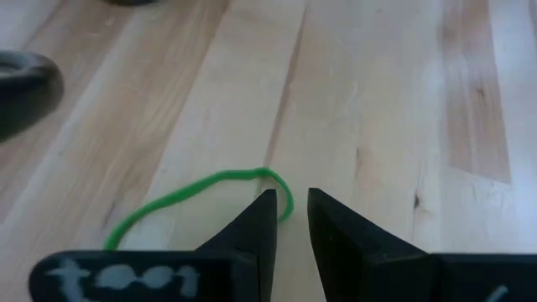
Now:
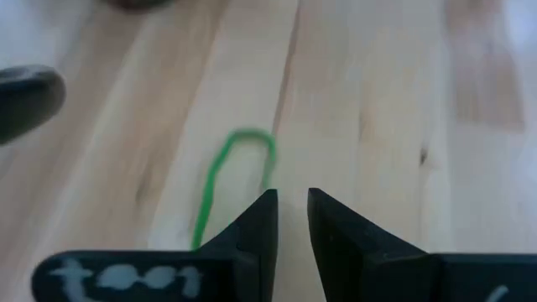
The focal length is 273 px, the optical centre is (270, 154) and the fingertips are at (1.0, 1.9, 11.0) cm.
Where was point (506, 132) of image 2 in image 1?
[495, 185]
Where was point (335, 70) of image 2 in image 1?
[335, 99]
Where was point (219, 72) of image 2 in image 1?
[212, 84]
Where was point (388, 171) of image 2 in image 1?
[382, 214]
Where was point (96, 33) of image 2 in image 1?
[70, 21]
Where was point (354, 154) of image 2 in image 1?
[349, 194]
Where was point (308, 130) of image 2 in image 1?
[304, 162]
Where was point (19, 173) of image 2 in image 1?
out of view
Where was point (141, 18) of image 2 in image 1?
[127, 12]
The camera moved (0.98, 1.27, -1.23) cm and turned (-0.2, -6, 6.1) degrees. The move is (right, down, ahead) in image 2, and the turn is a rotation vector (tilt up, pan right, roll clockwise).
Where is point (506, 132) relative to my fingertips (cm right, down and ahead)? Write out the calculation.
Match in image 1: (495, 185)
Lens distortion: small
Corrected for the turn = (495, 185) rotated by (0.2, 6, -6.1) degrees = (550, 159)
Disparity in x = 550 - 506 = 44 px
Pixels from centre = 550 - 270 = 280 px
Depth = (focal length * move right - pixels from centre * move ahead) / disparity = (273 * 0.98 - 280 * (-1.23)) / 44 = (267.54 - (-344.4)) / 44 = 611.94 / 44 = 13.9 cm
Right of the camera: about 12.2 cm
Down from the camera: about -1.1 cm
Offset = (right, down, depth) - fingertips = (12.2, -1.1, 13.9) - (1.0, 1.9, 11.0) = (11.2, -3.0, 2.9) cm
Would closing now pinch that exact spot? no
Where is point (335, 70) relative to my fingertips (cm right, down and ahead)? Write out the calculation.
Match in image 1: (335, 99)
Lens distortion: small
Corrected for the turn = (335, 99) rotated by (0.2, 6, -6.1) degrees = (360, 88)
Disparity in x = 360 - 335 = 25 px
Pixels from centre = 360 - 270 = 90 px
Depth = (focal length * move right - pixels from centre * move ahead) / disparity = (273 * 0.98 - 90 * (-1.23)) / 25 = (267.54 - (-110.7)) / 25 = 378.24 / 25 = 15.1 cm
Right of the camera = (x - centre x) * depth / focal length = (335 - 270) * 15.1 / 273 = 3.6 cm
Down from the camera = (y - centre y) * depth / focal length = (70 - 154) * 15.1 / 273 = -4.6 cm
Offset = (right, down, depth) - fingertips = (3.6, -4.6, 15.1) - (1.0, 1.9, 11.0) = (2.6, -6.5, 4.1) cm
Would closing now pinch that exact spot? no
